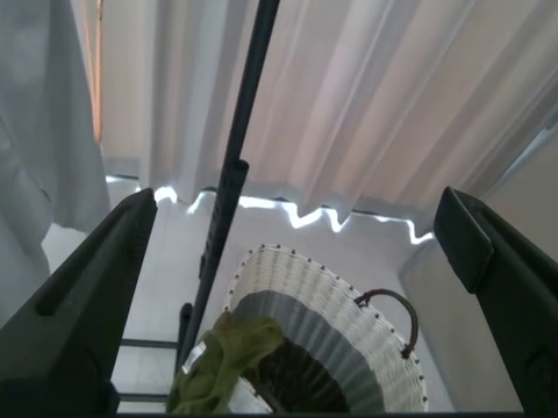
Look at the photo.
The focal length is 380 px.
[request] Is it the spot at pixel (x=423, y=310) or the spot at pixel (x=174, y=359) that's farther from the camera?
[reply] the spot at pixel (x=423, y=310)
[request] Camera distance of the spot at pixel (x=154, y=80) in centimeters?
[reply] 111.5 cm
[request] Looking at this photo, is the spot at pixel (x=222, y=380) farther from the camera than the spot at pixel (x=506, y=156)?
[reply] no
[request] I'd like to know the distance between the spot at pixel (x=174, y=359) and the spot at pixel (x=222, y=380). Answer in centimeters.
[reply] 56.0 cm
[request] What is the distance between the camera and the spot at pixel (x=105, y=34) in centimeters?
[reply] 104.6 cm
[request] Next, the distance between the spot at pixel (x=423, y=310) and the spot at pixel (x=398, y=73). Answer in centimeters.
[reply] 81.8 cm
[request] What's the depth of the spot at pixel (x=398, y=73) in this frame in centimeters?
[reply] 117.1 cm
